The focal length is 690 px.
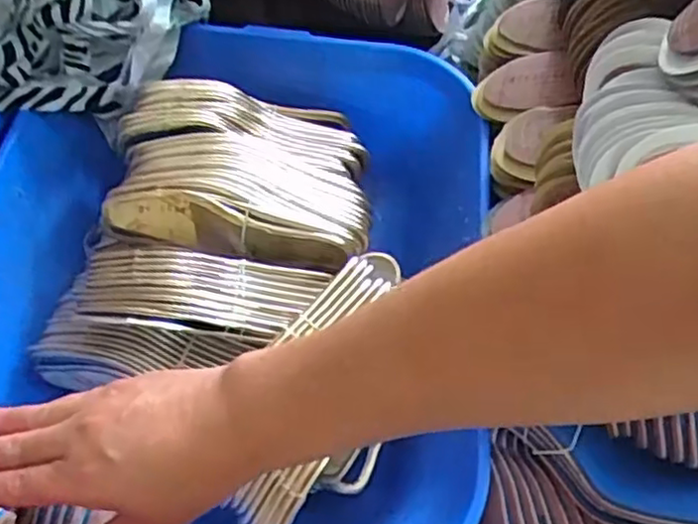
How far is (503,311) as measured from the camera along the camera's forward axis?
241mm

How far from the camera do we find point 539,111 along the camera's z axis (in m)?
0.70

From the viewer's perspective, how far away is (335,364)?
29.0cm

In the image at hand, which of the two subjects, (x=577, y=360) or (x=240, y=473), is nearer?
(x=577, y=360)

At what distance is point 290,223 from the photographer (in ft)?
2.34

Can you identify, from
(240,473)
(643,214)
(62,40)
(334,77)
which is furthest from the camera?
(334,77)

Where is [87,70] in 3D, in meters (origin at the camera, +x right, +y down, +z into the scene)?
(-0.291, -0.212, 0.769)

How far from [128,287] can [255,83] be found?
315 millimetres

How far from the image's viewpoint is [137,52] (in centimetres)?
77.2

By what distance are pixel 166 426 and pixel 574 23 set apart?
55.1 cm

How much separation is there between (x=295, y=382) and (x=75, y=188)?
1.935 feet

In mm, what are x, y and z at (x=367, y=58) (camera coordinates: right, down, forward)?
(22, -241, 817)

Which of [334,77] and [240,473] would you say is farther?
[334,77]

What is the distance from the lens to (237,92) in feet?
2.56

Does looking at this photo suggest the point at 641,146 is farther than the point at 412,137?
No

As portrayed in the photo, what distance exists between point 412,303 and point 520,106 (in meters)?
0.52

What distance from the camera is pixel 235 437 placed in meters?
0.32

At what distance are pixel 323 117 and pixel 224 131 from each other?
0.14 m

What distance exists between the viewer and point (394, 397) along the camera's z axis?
0.28 metres

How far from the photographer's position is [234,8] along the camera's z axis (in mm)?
1021

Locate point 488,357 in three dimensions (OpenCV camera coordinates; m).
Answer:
(0.050, 0.035, 0.250)

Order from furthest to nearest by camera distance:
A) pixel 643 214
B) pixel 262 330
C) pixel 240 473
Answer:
pixel 262 330 > pixel 240 473 > pixel 643 214

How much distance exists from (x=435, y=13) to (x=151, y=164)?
54.4 cm
